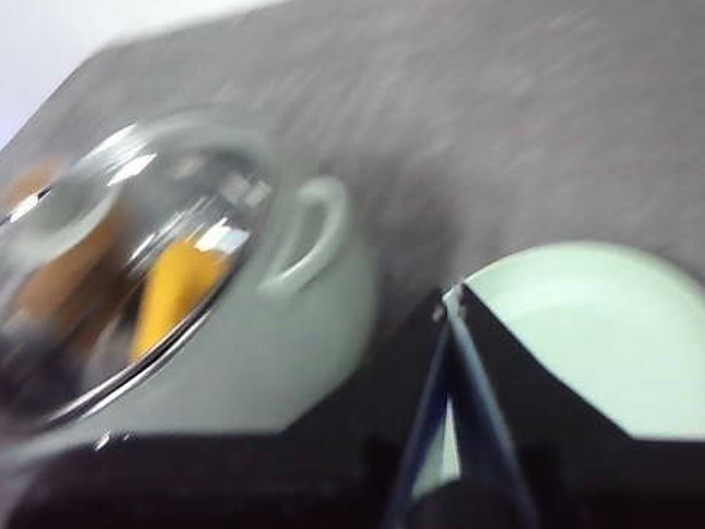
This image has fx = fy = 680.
For the TCP to aim directly at the plate at (x=621, y=346), the required in-plane correction is 9 cm to the right and 15 cm down.
From the fingertips, the distance to the corn at (x=175, y=287) comes to 36 cm.
The fingertips would draw level with the plate at (x=621, y=346) after a forward move of 20 cm.
In the photo, the lid at (x=109, y=266) is found to the left of the gripper.
The depth of the lid at (x=109, y=266) is 49 cm.
